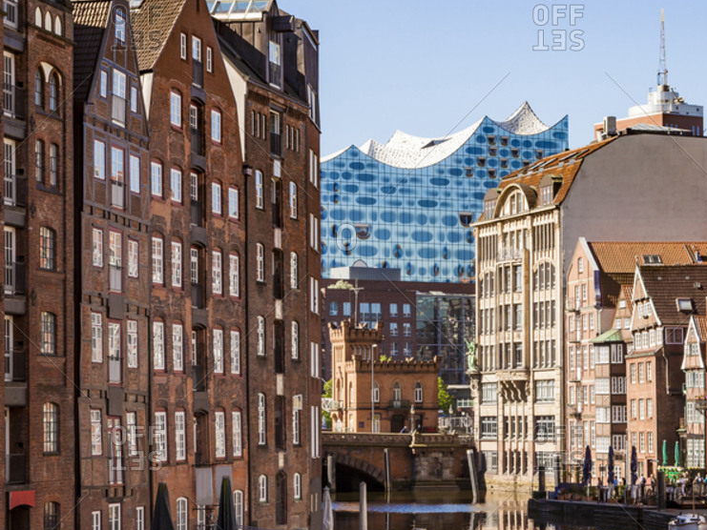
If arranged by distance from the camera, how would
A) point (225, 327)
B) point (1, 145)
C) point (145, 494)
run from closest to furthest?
1. point (1, 145)
2. point (145, 494)
3. point (225, 327)

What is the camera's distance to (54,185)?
195 ft

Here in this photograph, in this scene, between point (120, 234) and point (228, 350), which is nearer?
point (120, 234)

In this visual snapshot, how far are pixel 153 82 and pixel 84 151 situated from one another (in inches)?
357

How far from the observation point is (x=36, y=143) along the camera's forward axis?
58.4 metres

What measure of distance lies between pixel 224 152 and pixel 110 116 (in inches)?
571

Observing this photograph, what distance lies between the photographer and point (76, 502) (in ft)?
196

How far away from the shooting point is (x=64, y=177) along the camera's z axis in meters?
60.0

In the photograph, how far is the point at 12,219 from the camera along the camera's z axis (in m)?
56.5

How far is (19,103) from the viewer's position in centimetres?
5737

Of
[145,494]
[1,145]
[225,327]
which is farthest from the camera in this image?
[225,327]

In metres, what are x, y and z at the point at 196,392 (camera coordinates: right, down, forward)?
(-6.57, 5.32, 73.86)

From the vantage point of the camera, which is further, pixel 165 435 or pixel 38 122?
pixel 165 435

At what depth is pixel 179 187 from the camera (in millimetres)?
72705

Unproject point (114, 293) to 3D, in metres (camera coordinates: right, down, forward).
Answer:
(-8.65, 1.02, 64.12)

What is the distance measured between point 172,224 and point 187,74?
6865 mm

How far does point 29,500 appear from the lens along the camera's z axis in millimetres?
56331

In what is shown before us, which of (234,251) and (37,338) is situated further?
(234,251)

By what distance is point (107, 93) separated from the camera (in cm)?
6400

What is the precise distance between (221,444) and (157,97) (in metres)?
15.9

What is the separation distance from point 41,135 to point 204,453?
20.4 meters

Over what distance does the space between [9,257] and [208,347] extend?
19.9 m

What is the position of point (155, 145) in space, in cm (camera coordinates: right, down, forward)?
(-778, -469, 6984)
